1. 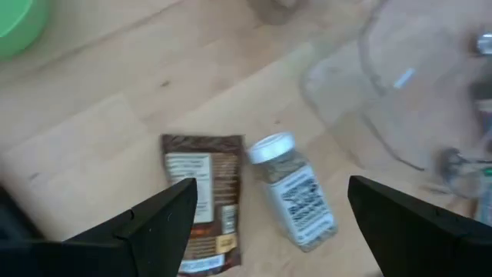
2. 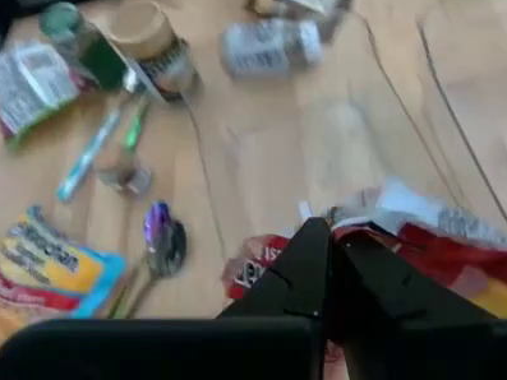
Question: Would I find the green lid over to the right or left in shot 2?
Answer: Left

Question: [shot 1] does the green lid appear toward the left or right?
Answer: Left

